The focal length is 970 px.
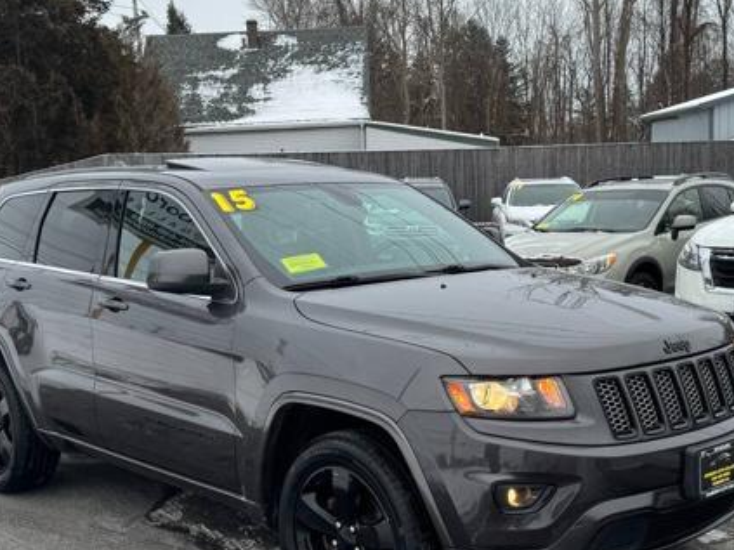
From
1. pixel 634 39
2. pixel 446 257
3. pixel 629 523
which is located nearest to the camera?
pixel 629 523

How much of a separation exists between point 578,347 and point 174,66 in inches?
1488

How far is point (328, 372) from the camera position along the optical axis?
3.37 m

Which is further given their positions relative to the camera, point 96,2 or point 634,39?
point 634,39

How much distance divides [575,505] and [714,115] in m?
25.5

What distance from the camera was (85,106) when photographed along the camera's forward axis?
28068 millimetres

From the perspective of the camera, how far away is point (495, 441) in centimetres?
301

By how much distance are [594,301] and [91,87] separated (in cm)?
2623

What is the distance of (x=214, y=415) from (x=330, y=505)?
656mm

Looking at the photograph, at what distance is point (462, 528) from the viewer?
304 centimetres

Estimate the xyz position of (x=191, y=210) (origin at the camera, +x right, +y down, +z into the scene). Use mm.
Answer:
(-752, -275, 4182)

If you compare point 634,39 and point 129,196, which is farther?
point 634,39

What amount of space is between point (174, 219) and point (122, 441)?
1.04 metres

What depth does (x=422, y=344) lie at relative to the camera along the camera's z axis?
321 cm

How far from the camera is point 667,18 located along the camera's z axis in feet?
162

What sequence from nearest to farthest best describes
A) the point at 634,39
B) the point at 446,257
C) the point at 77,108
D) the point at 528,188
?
1. the point at 446,257
2. the point at 528,188
3. the point at 77,108
4. the point at 634,39

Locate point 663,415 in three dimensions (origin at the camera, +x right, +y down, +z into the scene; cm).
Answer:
(98, 46, 321)

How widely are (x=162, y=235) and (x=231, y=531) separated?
4.77 feet

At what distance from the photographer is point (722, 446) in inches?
131

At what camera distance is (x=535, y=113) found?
54.6m

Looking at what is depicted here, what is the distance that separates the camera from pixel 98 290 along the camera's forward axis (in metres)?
4.52

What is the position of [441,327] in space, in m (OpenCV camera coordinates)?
(0.25, 0.18, 3.30)

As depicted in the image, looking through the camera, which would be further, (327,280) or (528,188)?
(528,188)
